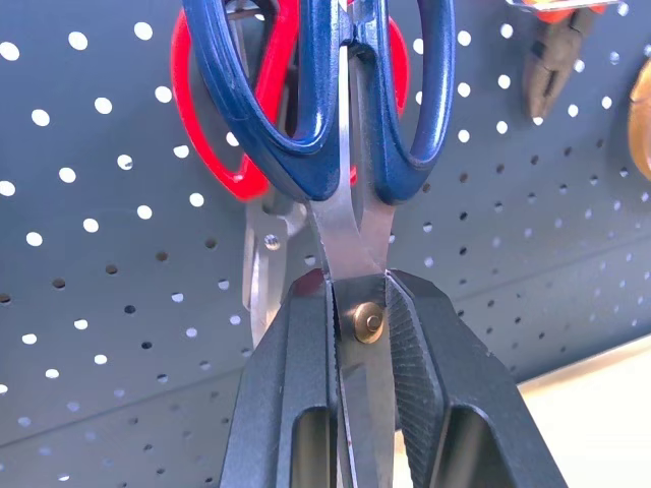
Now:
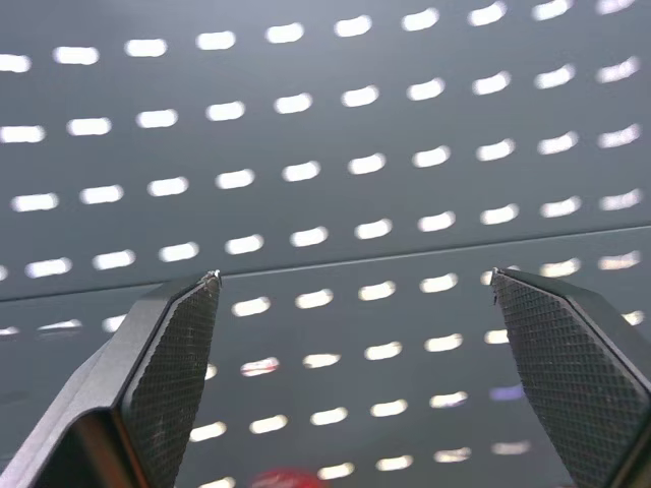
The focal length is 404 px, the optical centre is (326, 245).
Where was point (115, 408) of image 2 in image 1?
on the gripper
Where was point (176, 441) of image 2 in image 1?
on the gripper
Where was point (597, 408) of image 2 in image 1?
on the gripper
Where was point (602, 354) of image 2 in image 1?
on the gripper
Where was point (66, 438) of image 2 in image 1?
on the gripper
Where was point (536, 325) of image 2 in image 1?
on the gripper
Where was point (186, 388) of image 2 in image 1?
on the gripper
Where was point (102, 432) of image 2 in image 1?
on the gripper
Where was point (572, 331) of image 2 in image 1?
on the gripper
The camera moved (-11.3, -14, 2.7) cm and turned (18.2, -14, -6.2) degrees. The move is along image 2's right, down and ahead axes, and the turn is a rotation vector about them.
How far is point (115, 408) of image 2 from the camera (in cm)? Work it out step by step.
Match in image 1: it moves with the camera, so can't triangulate
Depth ≈ 5.7 cm
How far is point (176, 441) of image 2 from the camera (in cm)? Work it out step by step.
Match in image 1: it moves with the camera, so can't triangulate
Depth ≈ 7.1 cm
